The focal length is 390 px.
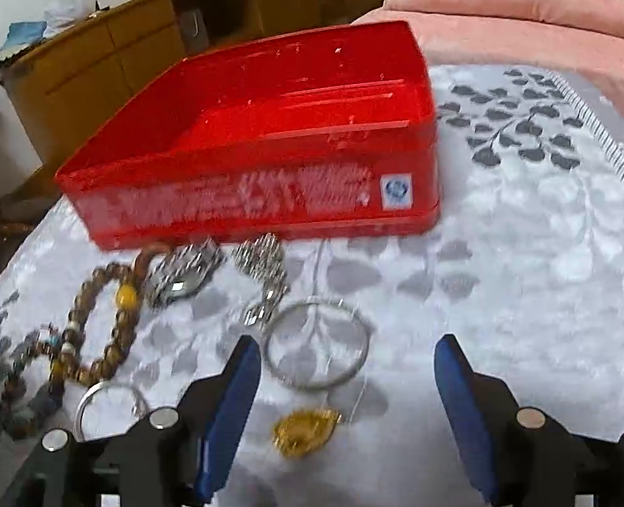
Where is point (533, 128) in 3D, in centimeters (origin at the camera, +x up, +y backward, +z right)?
(9.9, -25.8, 17.2)

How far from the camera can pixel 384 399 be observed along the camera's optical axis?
0.145 metres

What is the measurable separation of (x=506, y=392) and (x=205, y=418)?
2.83 inches

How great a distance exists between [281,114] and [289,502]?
1.063ft

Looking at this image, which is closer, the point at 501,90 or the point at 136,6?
the point at 501,90

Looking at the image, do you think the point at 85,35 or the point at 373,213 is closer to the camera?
the point at 373,213

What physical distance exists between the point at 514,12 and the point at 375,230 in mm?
813

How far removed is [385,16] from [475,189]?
774 mm

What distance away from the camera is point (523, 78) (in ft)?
1.080

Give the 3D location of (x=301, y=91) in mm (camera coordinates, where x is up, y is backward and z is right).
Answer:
(167, -377, -13)

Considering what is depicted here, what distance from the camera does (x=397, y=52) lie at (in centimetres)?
33.1

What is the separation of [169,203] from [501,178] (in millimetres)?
204

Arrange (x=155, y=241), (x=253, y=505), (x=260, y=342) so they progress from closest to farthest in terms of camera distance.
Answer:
1. (x=253, y=505)
2. (x=260, y=342)
3. (x=155, y=241)

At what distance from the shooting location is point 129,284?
213 mm

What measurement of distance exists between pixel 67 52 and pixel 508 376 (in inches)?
66.11

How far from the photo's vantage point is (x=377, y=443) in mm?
133

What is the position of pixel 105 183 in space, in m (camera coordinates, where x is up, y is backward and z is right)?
(0.042, -0.211, -0.126)

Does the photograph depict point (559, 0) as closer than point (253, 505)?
No

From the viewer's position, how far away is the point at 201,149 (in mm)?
185

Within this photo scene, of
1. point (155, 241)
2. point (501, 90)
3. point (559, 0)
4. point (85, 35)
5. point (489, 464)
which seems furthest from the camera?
point (85, 35)

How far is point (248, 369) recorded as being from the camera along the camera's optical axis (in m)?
0.109

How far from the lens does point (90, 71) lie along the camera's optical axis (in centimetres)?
126.8

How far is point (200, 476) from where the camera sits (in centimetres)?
6.6
